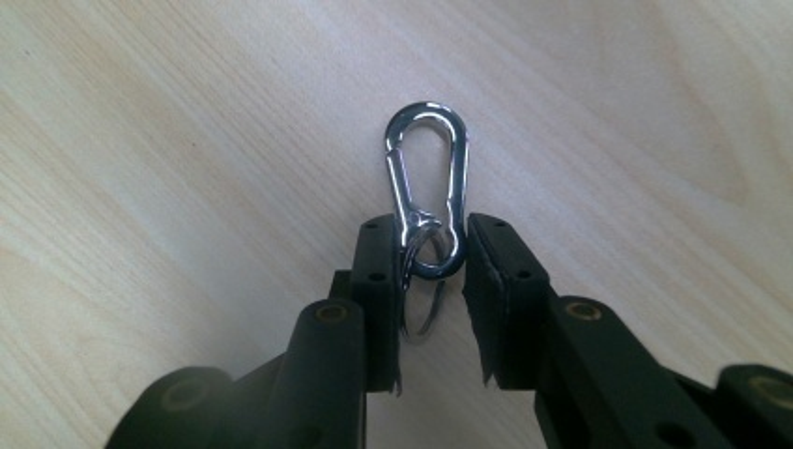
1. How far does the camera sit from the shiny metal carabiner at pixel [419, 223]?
0.096 m
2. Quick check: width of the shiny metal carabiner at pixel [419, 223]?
0.020 m
